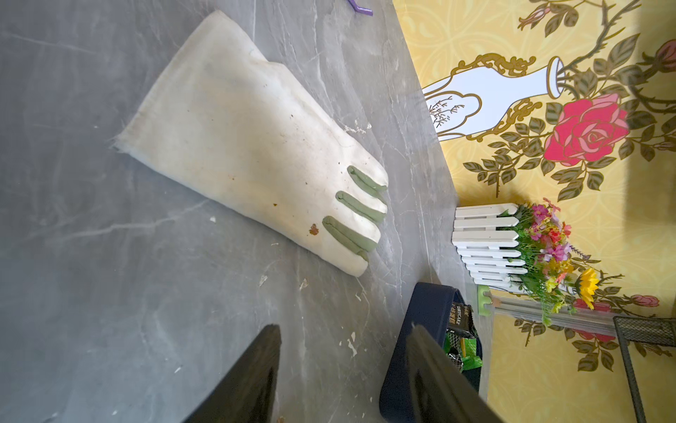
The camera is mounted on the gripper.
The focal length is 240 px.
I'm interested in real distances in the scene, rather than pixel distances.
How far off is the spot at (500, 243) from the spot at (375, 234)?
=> 33.0 centimeters.
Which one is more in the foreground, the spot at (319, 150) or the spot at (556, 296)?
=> The spot at (319, 150).
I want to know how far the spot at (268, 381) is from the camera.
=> 8.4 centimeters.
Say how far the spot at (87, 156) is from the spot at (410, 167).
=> 38.6 centimeters.
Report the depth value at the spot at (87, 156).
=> 12.8 centimeters.
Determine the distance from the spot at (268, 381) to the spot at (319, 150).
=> 19.3 centimeters.
